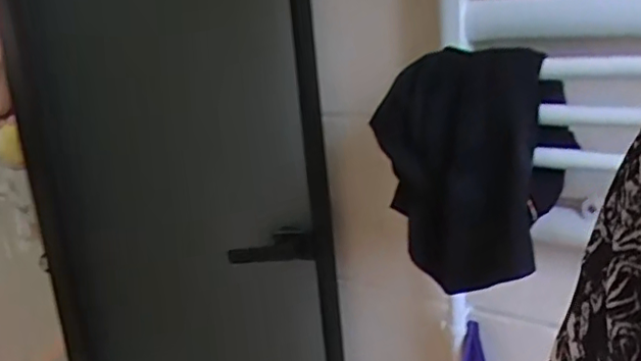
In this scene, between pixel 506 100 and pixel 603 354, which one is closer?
pixel 603 354

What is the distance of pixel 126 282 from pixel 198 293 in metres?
0.207

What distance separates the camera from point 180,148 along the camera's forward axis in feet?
3.175

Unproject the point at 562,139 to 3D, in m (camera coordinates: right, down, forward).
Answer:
(0.268, -0.046, 0.679)

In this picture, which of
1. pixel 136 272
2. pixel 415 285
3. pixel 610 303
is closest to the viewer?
pixel 610 303

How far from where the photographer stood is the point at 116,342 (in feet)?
5.351

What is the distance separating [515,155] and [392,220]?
16.38 inches

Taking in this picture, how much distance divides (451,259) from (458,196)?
0.263 ft

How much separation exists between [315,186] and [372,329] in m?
0.313

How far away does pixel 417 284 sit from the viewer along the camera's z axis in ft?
3.636

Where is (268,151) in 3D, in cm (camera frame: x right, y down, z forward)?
(-9.1, -5.1, 108.0)

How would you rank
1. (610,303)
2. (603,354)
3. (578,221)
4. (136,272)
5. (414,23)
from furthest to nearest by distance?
(136,272), (414,23), (578,221), (603,354), (610,303)

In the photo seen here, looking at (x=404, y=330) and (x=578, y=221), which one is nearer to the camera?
(x=578, y=221)

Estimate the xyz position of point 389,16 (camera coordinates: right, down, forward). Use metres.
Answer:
(0.091, -0.218, 0.817)

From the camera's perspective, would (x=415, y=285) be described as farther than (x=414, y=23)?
Yes

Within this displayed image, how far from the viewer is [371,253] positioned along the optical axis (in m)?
1.038

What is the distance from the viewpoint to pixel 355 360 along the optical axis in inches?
45.19

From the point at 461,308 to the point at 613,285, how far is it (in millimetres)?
655

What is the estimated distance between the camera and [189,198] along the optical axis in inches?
45.03

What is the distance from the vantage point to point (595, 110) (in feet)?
2.207

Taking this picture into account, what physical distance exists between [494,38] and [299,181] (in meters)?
0.556

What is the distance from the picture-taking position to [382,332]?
1138 millimetres

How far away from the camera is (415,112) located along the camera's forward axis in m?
0.673
